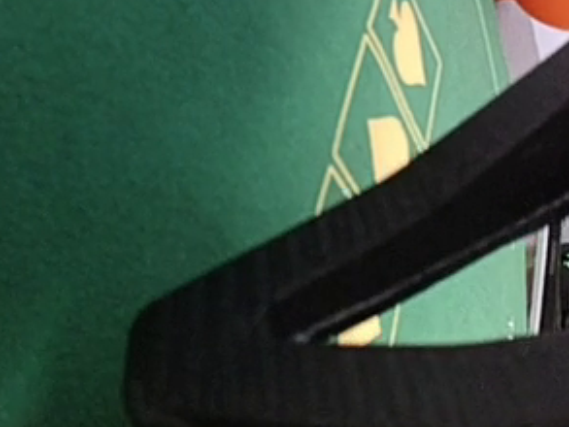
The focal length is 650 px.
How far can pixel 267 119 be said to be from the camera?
12.6cm

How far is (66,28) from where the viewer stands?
0.08 meters

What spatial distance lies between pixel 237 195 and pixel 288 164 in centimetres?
1.9

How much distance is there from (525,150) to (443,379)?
0.107 feet

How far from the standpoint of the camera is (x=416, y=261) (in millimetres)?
71

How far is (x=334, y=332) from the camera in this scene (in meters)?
0.07

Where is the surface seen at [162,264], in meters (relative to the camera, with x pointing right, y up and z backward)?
(-0.019, -0.008, -0.098)

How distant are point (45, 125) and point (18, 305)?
2.3 cm

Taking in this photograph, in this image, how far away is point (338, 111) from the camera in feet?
0.51

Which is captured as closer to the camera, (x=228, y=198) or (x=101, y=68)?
(x=101, y=68)

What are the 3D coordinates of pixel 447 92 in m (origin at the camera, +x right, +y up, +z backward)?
(0.062, 0.046, -0.241)

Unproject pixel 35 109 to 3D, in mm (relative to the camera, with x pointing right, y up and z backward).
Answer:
(-31, 13, -78)

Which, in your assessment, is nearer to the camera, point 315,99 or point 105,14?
point 105,14

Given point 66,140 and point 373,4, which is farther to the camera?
point 373,4

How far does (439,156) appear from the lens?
7.1cm

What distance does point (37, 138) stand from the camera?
78mm

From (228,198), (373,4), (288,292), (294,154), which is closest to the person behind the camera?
(288,292)

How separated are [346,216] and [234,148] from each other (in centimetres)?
5.0

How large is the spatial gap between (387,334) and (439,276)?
0.10m

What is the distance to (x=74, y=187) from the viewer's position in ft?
0.27

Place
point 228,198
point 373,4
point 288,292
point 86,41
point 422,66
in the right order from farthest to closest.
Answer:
point 422,66 → point 373,4 → point 228,198 → point 86,41 → point 288,292

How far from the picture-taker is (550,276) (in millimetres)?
454

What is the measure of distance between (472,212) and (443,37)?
0.606 feet
